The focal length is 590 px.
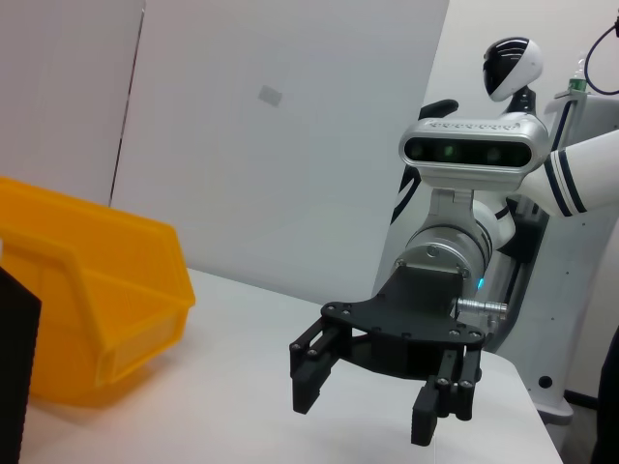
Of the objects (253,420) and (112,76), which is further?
(112,76)

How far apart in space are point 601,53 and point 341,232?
1.96 meters

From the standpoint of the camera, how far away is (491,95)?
196.1 cm

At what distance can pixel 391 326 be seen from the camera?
1.106 feet

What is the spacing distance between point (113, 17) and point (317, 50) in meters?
0.26

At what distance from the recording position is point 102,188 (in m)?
0.82

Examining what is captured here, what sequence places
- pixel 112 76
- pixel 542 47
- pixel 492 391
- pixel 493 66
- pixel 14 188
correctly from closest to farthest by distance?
pixel 14 188, pixel 492 391, pixel 112 76, pixel 493 66, pixel 542 47

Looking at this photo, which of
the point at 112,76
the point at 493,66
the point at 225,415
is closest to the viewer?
the point at 225,415

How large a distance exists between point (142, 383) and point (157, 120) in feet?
1.45

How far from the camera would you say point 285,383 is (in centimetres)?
54.0

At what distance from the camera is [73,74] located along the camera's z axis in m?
0.69

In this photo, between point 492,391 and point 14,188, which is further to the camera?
point 492,391

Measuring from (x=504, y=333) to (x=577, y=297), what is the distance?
0.26m

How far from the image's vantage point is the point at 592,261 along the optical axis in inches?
75.41

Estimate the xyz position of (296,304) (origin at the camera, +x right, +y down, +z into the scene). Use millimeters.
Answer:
(-9, 93, 775)

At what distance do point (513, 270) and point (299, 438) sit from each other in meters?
1.73

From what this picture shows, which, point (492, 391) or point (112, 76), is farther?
point (112, 76)

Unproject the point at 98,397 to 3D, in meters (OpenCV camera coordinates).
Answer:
(-0.153, 0.122, 0.445)

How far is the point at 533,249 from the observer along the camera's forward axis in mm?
1926

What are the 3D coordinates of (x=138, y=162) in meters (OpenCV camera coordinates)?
(-0.231, -0.101, 0.832)

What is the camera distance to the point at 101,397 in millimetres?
446

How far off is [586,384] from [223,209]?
2280 millimetres

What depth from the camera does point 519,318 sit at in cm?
197.2
